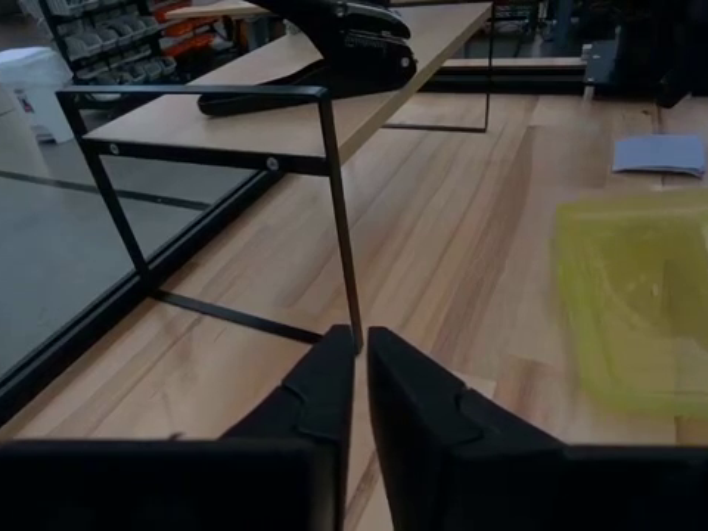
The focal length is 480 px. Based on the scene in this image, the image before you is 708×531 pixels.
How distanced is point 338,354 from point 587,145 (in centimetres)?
56.5

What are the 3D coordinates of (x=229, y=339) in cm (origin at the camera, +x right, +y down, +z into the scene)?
(-9.7, 5.8, 36.6)

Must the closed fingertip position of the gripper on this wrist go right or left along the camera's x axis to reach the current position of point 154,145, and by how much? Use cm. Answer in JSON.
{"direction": "left", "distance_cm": 13.2}

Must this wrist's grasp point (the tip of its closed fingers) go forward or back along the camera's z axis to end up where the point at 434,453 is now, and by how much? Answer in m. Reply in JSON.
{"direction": "back", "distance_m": 0.045}

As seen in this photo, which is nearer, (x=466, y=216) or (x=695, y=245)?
(x=695, y=245)

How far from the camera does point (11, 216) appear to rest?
7.074 feet

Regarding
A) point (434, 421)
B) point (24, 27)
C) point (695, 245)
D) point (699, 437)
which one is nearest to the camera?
point (434, 421)

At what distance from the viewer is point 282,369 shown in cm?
33.7

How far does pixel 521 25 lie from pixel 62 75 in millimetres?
2972

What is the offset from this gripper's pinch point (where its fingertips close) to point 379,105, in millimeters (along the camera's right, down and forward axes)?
(13, -121, 193)

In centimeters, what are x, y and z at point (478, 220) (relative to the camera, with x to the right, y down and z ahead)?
(11.7, -4.3, 46.2)

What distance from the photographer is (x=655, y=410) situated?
285mm

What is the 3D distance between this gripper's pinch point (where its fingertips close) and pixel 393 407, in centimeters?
2.8

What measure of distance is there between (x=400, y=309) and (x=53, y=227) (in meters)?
2.15

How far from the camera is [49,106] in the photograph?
2676 mm

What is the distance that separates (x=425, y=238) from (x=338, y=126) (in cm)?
19.2

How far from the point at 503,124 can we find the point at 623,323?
36.6 centimetres

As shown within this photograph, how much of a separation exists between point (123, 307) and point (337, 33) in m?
0.28

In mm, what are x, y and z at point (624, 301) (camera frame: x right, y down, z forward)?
(195, 26, 356)

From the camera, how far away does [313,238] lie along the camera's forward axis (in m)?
0.47

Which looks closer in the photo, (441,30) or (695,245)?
(695,245)

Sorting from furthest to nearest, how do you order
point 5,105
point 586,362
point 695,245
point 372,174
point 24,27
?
point 24,27 > point 5,105 > point 372,174 > point 695,245 > point 586,362

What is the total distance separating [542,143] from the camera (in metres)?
0.57

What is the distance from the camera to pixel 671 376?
301 mm

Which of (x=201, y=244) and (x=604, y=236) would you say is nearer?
(x=604, y=236)

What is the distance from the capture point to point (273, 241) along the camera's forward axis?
471 millimetres

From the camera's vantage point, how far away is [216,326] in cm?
38.0
